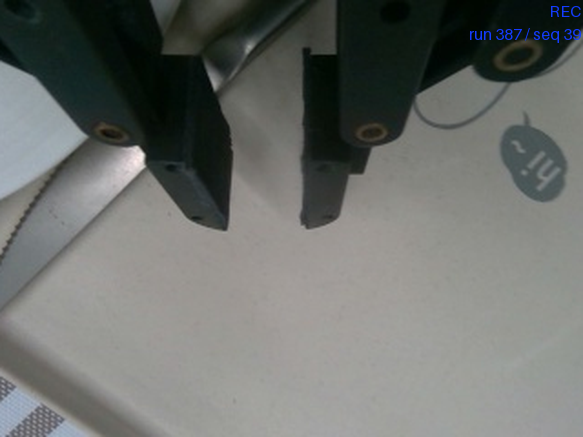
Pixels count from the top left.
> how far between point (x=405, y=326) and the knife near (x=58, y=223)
about 127 mm
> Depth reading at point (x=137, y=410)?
about 155 mm
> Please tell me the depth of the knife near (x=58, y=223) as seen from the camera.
about 132 mm
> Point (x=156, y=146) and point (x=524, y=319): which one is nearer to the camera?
point (x=156, y=146)
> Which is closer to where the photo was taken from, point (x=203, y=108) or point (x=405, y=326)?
point (x=203, y=108)
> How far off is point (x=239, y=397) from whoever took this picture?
about 155 mm
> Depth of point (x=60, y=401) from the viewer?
about 143 mm
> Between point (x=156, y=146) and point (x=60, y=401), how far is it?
about 118 mm
